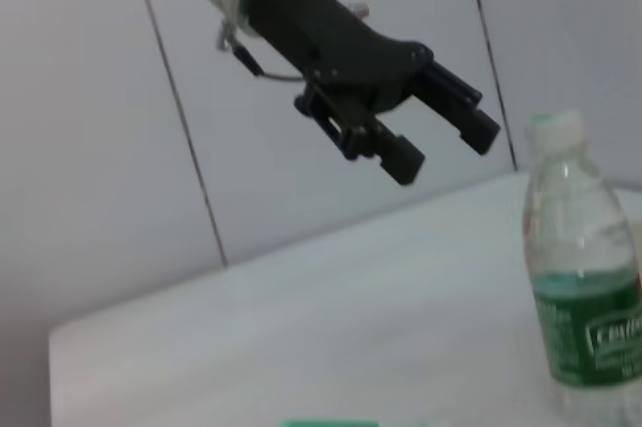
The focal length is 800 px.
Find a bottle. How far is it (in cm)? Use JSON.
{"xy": [578, 237], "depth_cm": 41.8}
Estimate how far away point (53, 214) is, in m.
0.873
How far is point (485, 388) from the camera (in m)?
0.516
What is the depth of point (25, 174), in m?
0.859
